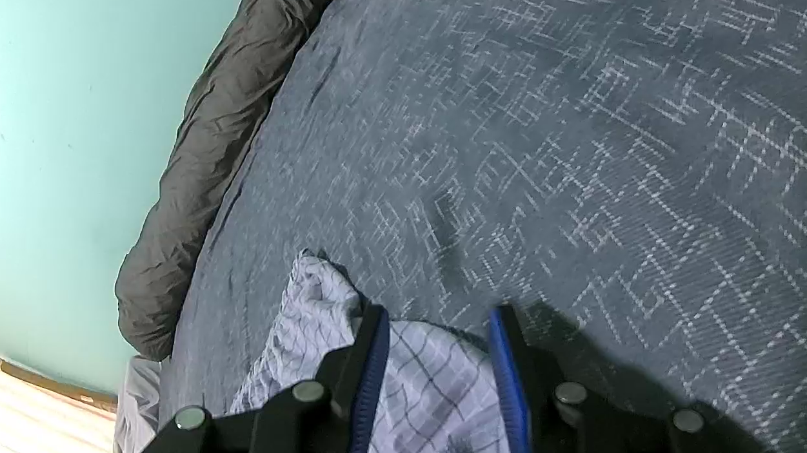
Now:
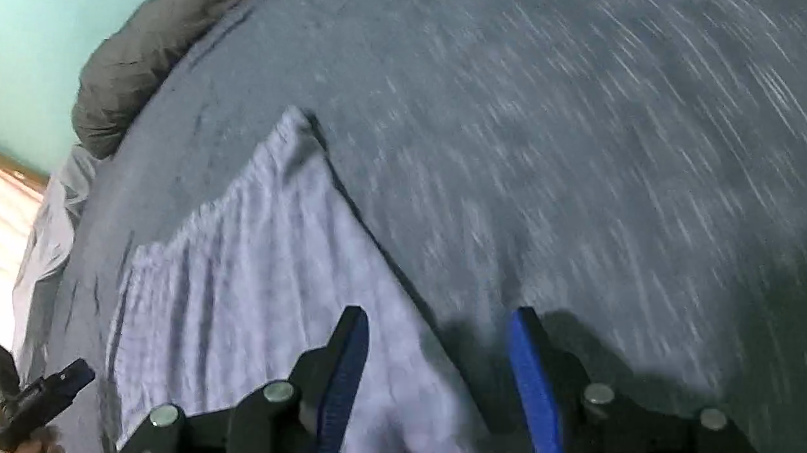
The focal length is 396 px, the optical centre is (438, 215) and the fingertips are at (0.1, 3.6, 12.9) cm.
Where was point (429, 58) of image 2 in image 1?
[361, 136]
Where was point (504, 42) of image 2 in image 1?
[401, 95]
